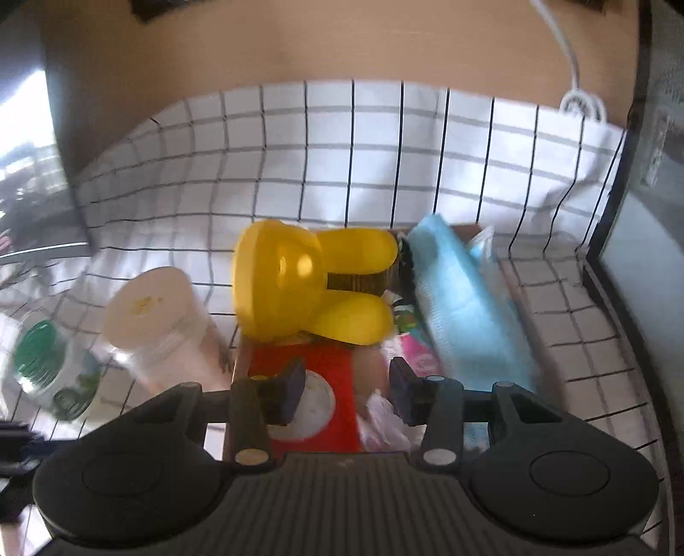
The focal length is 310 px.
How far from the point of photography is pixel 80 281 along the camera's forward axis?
0.984 feet

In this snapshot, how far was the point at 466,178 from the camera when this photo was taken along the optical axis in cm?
29.2

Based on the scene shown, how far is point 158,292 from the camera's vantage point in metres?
0.17

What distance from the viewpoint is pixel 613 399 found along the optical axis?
0.602ft

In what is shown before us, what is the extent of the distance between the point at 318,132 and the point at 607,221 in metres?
0.31

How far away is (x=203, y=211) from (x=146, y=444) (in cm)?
30.0

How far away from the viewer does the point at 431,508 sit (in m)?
0.05

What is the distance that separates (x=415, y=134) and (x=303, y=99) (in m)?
0.12

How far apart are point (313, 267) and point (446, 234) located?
0.09m

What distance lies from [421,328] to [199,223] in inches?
9.85

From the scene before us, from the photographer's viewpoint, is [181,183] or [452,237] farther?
[181,183]

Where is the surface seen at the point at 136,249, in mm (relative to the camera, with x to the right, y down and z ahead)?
(-244, -63, 310)

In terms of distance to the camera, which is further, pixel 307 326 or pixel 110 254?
pixel 110 254

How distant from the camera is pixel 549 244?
0.29 metres

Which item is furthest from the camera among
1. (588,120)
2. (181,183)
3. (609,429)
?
(181,183)

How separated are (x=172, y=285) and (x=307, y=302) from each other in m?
0.08

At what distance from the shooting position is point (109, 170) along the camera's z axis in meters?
0.31

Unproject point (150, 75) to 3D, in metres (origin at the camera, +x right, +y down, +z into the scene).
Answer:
(-0.222, -0.255, 0.242)

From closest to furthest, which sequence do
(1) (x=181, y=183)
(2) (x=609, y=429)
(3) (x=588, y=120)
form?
(2) (x=609, y=429) → (3) (x=588, y=120) → (1) (x=181, y=183)

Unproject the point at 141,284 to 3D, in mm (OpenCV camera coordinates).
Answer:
(-128, -12, 171)

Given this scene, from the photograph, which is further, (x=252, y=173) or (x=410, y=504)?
(x=252, y=173)

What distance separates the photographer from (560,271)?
10.61 inches

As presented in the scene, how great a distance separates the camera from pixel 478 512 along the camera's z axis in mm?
44
